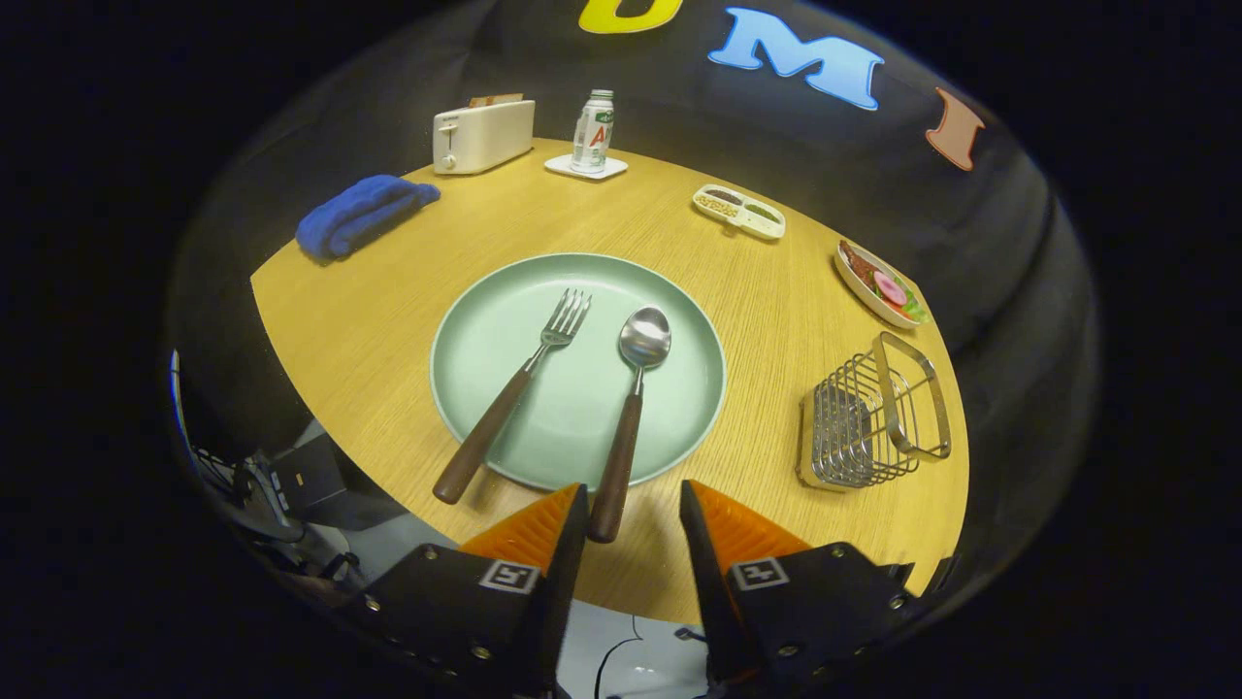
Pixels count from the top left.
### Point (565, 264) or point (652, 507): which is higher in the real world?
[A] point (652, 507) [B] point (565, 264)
B

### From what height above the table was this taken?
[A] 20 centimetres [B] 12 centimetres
A

